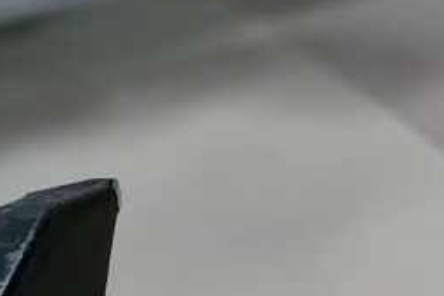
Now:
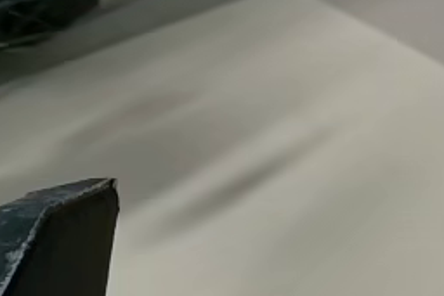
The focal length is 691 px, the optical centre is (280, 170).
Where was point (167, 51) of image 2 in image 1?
[138, 75]
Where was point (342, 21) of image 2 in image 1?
[310, 66]
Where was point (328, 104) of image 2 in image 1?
[288, 147]
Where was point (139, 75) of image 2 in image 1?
[108, 96]
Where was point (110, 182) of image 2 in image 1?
on the gripper
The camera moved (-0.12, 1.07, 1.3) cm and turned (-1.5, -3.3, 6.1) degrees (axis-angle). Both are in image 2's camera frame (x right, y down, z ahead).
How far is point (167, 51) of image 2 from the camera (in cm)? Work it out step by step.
In image 1: (138, 75)
Lens distortion: small
With the camera's turn undone = (138, 75) rotated by (1.5, 3.3, -6.1) degrees = (168, 71)
Shift in y = 71 - 51 = 20 px
Pixels from centre = 71 - 170 = -99 px
Depth = (focal length · move down - pixels from centre · move ahead) / shift = (691 · 1.07 - (-99) · 1.3) / 20 = (739.37 - (-128.7)) / 20 = 868.07 / 20 = 43.4 cm
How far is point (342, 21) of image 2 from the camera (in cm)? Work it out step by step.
In image 1: (310, 66)
Lens distortion: small
With the camera's turn undone = (310, 66) rotated by (1.5, 3.3, -6.1) degrees = (338, 42)
Shift in y = 42 - 21 = 21 px
Pixels from centre = 42 - 170 = -128 px
Depth = (focal length · move down - pixels from centre · move ahead) / shift = (691 · 1.07 - (-128) · 1.3) / 21 = (739.37 - (-166.4)) / 21 = 905.77 / 21 = 43.1 cm
